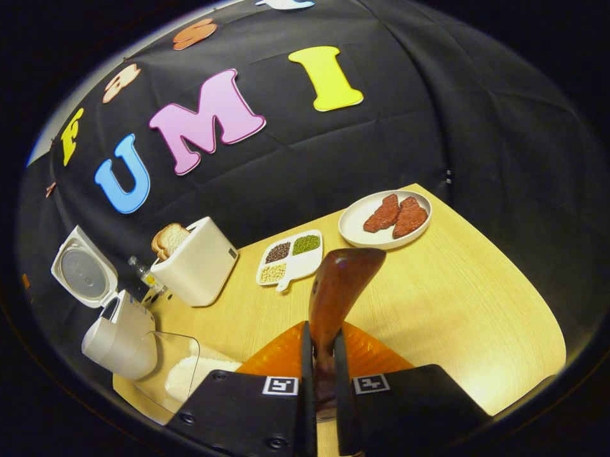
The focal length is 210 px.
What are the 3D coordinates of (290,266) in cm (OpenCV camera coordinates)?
(-3.1, 8.8, 40.5)

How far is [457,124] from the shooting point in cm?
44.7

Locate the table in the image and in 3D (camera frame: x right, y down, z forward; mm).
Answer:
(469, 304), at (198, 105, 169)

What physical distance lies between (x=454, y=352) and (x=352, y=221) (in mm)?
357

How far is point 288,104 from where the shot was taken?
497 millimetres

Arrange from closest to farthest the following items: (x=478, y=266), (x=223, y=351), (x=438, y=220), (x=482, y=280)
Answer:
(x=482, y=280) < (x=478, y=266) < (x=223, y=351) < (x=438, y=220)

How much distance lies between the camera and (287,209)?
66.5 centimetres

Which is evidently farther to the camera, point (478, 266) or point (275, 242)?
point (275, 242)

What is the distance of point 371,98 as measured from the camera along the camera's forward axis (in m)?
0.488

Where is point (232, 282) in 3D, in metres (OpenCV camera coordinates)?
(-0.183, 0.151, 0.473)

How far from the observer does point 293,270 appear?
1.277ft

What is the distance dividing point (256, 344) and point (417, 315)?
247 millimetres

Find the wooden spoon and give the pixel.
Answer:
[335,298]

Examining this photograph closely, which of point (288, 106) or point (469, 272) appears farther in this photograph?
point (288, 106)

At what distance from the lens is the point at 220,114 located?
49.4 cm

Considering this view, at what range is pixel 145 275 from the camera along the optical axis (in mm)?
548

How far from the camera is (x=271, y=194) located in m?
0.638

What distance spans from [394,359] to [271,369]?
6.4cm

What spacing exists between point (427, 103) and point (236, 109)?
0.639 metres
